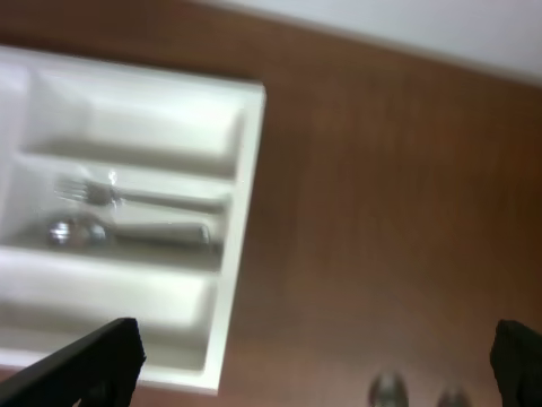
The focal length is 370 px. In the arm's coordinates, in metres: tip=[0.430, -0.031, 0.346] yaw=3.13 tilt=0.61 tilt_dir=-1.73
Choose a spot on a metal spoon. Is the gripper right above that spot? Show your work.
Metal spoon: pixel (79, 231)
Going straight down, the gripper lands at: (284, 280)
Offset right in the image: about -0.243 m
Offset up in the image: about 0.056 m
Image right, in the arm's axes = (cos(yaw), sin(yaw)) = (cos(3.13), sin(3.13)) = (-1.000, 0.012)
Image up, in the arm's axes = (-sin(yaw), cos(yaw)) = (-0.012, -1.000)
Move = offset right * image right + offset up * image up = -0.243 * (-1.000, 0.012) + 0.056 * (-0.012, -1.000) = (0.242, -0.059) m
Goal = tip + move = (0.430, -0.031) + (0.242, -0.059) = (0.672, -0.090) m
Length of the move = sqrt(0.242^2 + (-0.059)^2) = 0.249 m
Lined up (within 0.02 m)? 0.249 >= 0.02, so no
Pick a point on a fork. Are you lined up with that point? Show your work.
Fork: pixel (86, 191)
Going straight down, the gripper lands at: (284, 280)
Offset right in the image: about -0.240 m
Offset up in the image: about 0.104 m
Image right, in the arm's axes = (cos(yaw), sin(yaw)) = (cos(3.13), sin(3.13)) = (-1.000, 0.012)
Image up, in the arm's axes = (-sin(yaw), cos(yaw)) = (-0.012, -1.000)
Move = offset right * image right + offset up * image up = -0.240 * (-1.000, 0.012) + 0.104 * (-0.012, -1.000) = (0.239, -0.107) m
Goal = tip + move = (0.430, -0.031) + (0.239, -0.107) = (0.669, -0.138) m
Length of the move = sqrt(0.239^2 + (-0.107)^2) = 0.262 m
Lined up (within 0.02 m)? 0.262 >= 0.02, so no
